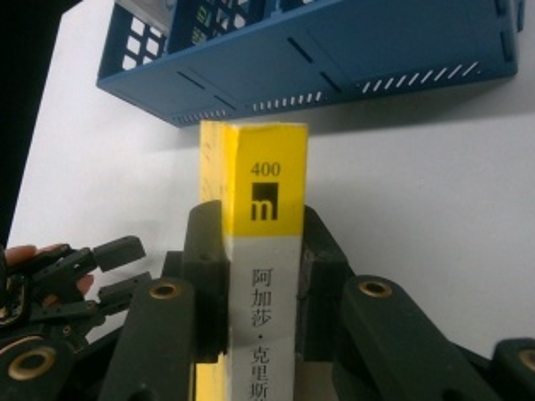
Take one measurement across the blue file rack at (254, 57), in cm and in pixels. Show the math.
Actual span ≈ 26.1 cm
Edges: (101, 63), (517, 63)
Apparent span = 517 − 101 = 416 px
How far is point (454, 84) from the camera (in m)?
0.20
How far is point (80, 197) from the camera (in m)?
0.45
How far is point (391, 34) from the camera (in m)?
0.17
